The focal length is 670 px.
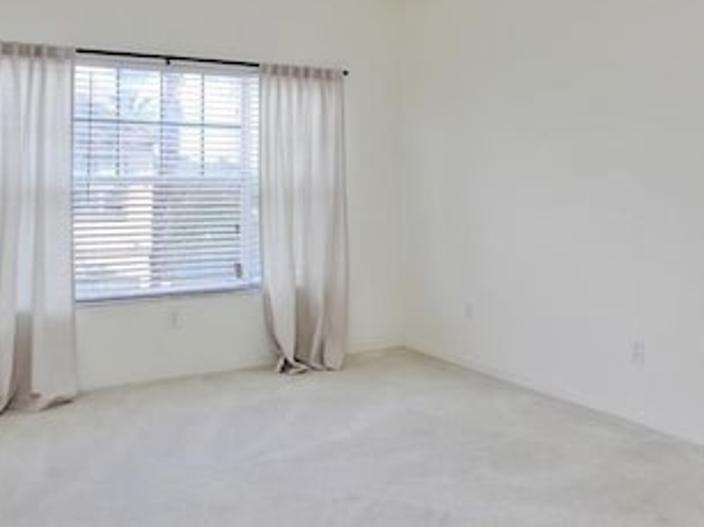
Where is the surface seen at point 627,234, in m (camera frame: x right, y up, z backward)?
(1.42, 0.17, -3.70)

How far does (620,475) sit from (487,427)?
2.25ft

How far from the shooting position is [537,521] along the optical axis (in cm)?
265

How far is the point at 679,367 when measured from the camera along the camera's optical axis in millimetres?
3534

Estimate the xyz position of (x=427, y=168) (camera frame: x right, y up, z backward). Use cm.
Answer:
(53, 70, -488)

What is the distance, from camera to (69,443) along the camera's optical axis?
3186 mm

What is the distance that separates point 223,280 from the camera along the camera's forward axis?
445 cm

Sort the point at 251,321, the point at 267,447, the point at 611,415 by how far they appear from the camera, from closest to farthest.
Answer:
the point at 267,447
the point at 611,415
the point at 251,321

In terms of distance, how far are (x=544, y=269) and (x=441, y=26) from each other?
1.84 meters

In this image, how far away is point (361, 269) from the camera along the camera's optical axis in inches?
196

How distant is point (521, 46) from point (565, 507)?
2.64m

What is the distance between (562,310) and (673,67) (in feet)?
4.74

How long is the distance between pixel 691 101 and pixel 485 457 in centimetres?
195

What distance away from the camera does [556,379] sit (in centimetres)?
414

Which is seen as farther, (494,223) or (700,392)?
(494,223)

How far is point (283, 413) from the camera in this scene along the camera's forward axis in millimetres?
3724

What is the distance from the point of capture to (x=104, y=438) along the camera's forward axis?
3262 millimetres

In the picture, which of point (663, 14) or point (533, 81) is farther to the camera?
point (533, 81)

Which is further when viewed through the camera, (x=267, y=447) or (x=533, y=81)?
(x=533, y=81)

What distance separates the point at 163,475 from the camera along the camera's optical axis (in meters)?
2.90

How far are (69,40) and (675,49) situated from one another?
129 inches

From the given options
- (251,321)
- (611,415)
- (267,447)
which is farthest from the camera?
(251,321)

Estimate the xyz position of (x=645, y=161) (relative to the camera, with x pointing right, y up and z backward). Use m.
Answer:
(1.48, 0.54, -3.57)
